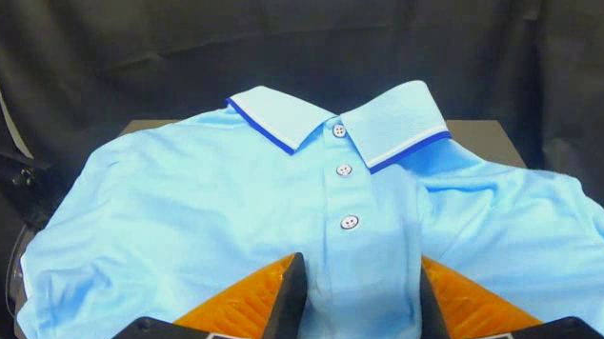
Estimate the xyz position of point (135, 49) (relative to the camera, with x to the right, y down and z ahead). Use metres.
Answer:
(-0.469, -0.338, 0.675)

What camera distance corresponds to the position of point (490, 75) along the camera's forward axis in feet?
2.237

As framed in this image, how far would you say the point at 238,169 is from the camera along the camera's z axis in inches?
7.30

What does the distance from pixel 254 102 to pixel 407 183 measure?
130mm

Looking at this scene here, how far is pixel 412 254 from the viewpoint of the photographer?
12.0 cm

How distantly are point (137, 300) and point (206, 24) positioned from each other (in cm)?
73.0

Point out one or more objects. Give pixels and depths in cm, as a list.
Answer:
- table [485, 140]: 18.8 cm
- shirt [204, 234]: 15.5 cm

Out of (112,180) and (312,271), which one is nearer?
(312,271)

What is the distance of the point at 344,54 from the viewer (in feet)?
2.266

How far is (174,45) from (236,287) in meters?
0.767

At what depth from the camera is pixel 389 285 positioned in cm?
11.5

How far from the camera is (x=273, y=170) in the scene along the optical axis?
177 millimetres

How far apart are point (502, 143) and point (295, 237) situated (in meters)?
0.157

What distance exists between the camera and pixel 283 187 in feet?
0.547

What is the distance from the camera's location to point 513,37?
593 millimetres

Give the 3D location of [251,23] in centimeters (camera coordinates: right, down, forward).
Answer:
(-14.0, -39.3, 65.5)

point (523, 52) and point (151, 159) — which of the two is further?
point (523, 52)

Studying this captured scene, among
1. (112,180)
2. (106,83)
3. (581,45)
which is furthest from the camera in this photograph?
(106,83)
